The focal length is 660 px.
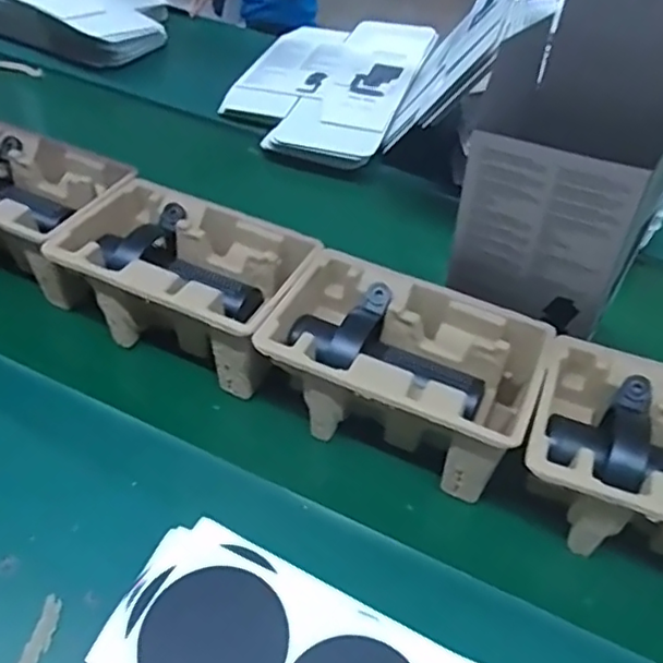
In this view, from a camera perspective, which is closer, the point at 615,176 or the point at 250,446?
the point at 615,176

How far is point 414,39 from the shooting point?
3.930ft

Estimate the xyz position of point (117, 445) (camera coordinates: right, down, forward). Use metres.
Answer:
(-0.185, 0.099, 0.571)

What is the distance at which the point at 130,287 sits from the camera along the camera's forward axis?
1.899 feet

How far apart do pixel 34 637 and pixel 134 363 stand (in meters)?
0.280

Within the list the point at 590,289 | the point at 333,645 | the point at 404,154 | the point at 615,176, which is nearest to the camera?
the point at 333,645

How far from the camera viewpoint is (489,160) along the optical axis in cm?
57.2

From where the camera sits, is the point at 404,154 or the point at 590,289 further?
the point at 404,154

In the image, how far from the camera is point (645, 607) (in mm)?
531

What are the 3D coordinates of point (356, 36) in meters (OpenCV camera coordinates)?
(0.045, -0.543, 1.215)

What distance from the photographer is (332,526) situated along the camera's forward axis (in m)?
0.537

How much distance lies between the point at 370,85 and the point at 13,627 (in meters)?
0.902

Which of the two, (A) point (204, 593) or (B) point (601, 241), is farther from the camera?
(B) point (601, 241)

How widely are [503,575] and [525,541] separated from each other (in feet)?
0.110

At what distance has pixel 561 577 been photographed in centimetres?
54.2

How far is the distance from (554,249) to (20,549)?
1.671ft

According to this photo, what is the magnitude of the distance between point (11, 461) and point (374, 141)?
2.086 ft

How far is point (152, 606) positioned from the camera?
440mm

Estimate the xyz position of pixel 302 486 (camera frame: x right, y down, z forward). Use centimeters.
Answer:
(-2.7, 14.6, 62.1)

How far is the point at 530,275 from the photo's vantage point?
0.629 metres

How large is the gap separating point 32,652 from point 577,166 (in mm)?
551

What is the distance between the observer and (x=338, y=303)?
0.633m

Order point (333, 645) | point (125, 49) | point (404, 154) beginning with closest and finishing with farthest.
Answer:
point (333, 645) → point (404, 154) → point (125, 49)
